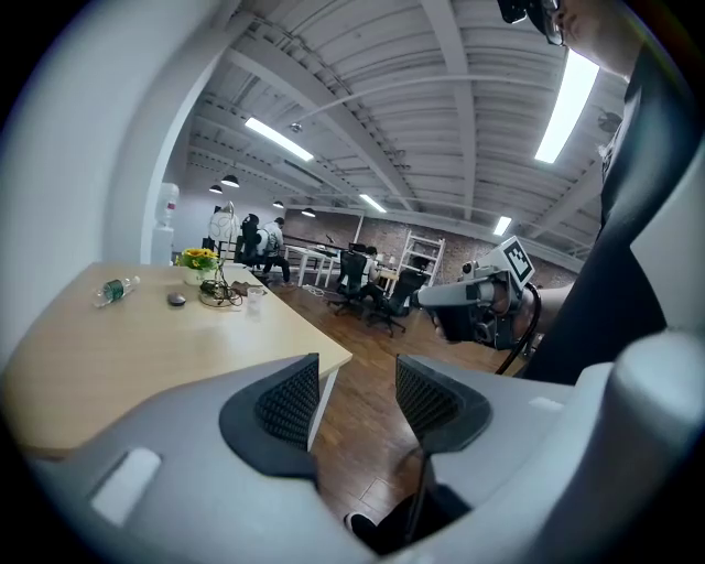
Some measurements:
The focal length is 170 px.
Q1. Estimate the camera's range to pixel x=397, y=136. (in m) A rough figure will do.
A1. Looks like 2.1 meters.

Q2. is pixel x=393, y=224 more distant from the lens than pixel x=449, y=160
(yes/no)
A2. yes

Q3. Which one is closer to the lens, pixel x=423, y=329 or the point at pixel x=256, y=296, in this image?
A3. The point at pixel x=256, y=296 is closer.

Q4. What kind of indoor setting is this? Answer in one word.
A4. Office

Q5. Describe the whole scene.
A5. A gripper with two dark textured fingers is held beside a light wooden table with a bottle, a mouse, some yellow flowers and cables on it. A person in dark clothing stands at the right holding another device with a black-and-white square marker. Behind them, people sit near desks and office chairs in a large room with a wooden floor and a white beamed ceiling.

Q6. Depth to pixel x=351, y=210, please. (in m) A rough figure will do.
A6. It's roughly 4.9 meters from the lens.

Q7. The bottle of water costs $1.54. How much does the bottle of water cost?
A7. $1.54

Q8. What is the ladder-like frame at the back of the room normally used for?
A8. Climbing to reach high places

